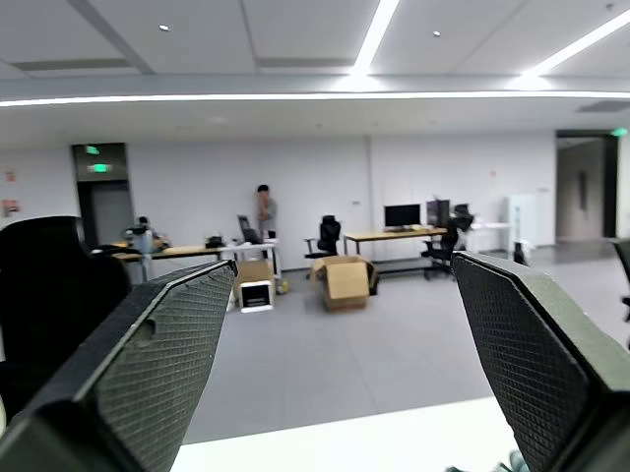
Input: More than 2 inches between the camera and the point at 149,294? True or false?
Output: True
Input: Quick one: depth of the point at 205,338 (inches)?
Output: 3
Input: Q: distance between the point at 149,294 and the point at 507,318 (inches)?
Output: 3
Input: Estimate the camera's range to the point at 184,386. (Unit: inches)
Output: 3
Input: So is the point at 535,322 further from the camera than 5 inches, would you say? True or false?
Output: False
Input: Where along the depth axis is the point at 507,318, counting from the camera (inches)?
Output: 3
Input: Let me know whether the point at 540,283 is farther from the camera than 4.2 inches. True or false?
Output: False
